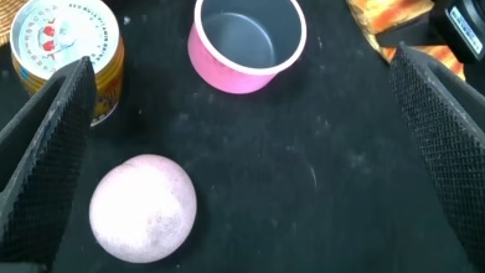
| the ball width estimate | 0.067 metres |
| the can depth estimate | 0.235 metres |
